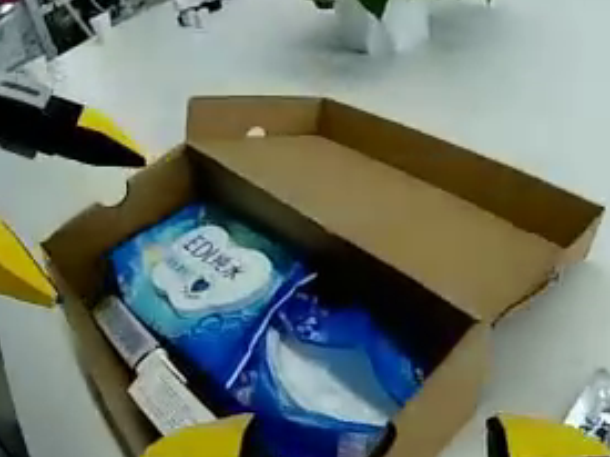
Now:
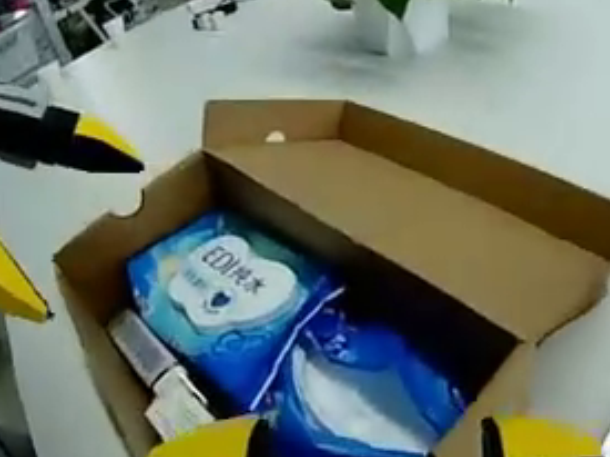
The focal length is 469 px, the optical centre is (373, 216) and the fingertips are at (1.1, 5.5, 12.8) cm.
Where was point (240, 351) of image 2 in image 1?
[219, 333]
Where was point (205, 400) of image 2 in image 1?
[184, 379]
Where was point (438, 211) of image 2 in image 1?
[408, 203]
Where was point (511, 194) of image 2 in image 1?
[476, 187]
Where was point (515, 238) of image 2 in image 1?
[479, 228]
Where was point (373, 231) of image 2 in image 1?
[346, 222]
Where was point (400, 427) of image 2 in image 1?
[366, 402]
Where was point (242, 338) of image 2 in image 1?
[221, 320]
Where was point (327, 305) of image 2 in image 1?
[300, 290]
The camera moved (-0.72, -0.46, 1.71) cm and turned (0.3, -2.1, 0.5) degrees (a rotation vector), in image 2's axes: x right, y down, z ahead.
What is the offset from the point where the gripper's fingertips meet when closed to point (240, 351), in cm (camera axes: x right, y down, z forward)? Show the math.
Match in image 1: (219, 333)
Lens distortion: too large to triangulate
Depth ≈ 25.5 cm
Right of the camera ≈ -7.7 cm
Down from the camera ≈ 7.8 cm
From the fingertips = (right, down, depth) - fingertips = (-7.7, 7.8, 25.5) - (1.1, 5.5, 12.8) = (-8.8, 2.3, 12.7) cm
Between the fingers? no
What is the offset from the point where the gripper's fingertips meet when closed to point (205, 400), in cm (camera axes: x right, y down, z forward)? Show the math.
Match in image 1: (184, 379)
Lens distortion: too large to triangulate
Depth ≈ 25.4 cm
Right of the camera ≈ -10.1 cm
Down from the camera ≈ 11.1 cm
From the fingertips = (right, down, depth) - fingertips = (-10.1, 11.1, 25.4) - (1.1, 5.5, 12.8) = (-11.2, 5.6, 12.6) cm
Between the fingers? no
